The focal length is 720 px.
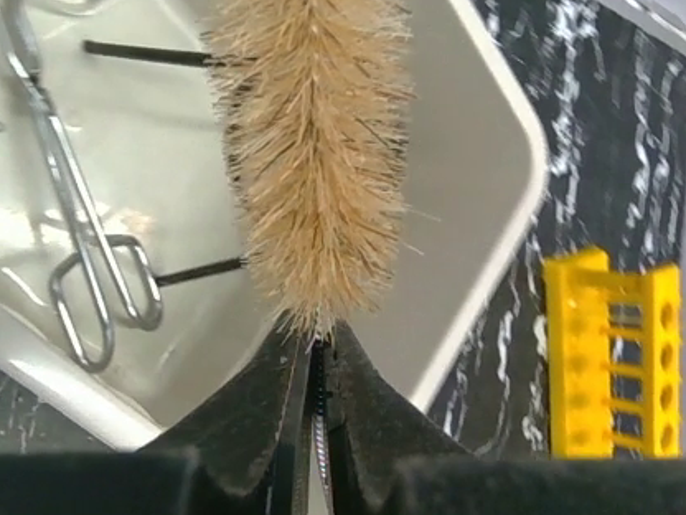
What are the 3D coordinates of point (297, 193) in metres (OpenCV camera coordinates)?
(-0.007, -0.010, 0.108)

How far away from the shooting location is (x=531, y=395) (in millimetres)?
587

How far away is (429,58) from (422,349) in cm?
12.5

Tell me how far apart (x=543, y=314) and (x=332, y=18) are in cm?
52.6

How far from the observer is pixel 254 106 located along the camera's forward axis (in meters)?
0.104

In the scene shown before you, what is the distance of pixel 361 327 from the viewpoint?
31.8 cm

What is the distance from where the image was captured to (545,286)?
0.589 metres

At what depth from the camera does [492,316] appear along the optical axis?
547mm

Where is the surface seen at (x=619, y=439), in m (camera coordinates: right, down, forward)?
(0.244, 0.161, 0.637)

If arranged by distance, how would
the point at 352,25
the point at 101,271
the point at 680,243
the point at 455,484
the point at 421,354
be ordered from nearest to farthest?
the point at 455,484, the point at 352,25, the point at 421,354, the point at 101,271, the point at 680,243

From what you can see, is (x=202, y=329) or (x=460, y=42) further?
(x=202, y=329)

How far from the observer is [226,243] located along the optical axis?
38.5cm

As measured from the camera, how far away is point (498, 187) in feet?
1.071

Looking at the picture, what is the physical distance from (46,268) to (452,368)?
302 millimetres

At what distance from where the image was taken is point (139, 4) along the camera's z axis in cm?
34.2

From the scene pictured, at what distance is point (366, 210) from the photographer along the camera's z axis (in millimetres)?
111

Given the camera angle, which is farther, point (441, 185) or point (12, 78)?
point (441, 185)

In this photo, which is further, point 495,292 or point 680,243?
point 680,243

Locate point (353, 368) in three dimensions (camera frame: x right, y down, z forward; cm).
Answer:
(0.2, 1.7, 11.2)

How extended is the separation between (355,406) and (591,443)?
588 millimetres

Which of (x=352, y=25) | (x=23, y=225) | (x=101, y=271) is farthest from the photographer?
(x=101, y=271)

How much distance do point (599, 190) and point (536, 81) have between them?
0.131 m

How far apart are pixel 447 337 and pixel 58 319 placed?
0.175 meters
